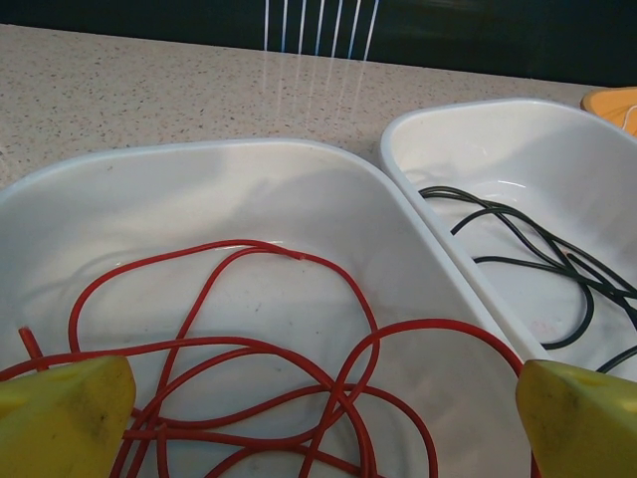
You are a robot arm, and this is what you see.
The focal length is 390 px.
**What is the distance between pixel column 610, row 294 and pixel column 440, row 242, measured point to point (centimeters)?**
approx. 13.6 cm

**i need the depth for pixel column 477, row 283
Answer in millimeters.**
approx. 140 mm

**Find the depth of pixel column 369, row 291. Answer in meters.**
approx. 0.197 m

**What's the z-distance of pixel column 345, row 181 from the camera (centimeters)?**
approx. 18.8 cm

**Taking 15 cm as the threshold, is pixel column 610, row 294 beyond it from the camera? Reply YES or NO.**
YES

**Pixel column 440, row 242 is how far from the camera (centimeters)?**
approx. 15.4 cm

